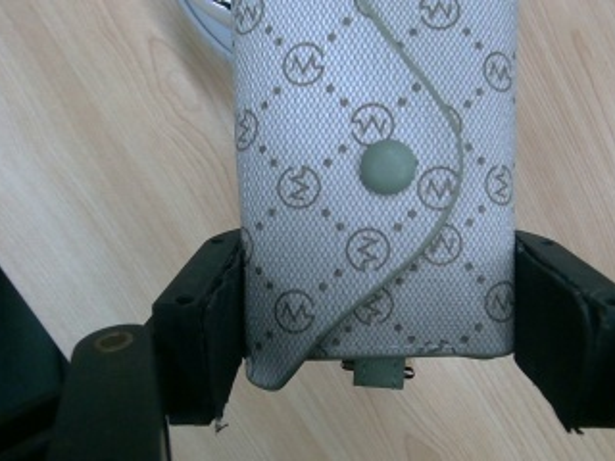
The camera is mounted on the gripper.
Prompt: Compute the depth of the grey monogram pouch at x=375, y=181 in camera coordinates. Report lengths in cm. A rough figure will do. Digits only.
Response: 8

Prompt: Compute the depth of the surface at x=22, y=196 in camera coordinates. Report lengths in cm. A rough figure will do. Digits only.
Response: 23

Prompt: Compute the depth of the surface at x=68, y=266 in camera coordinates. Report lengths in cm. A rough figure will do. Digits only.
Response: 24

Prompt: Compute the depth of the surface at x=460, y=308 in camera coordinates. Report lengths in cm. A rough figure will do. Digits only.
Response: 8

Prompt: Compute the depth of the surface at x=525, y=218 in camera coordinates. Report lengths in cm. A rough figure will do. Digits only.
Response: 25

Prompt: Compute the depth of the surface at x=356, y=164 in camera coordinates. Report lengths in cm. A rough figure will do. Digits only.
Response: 8

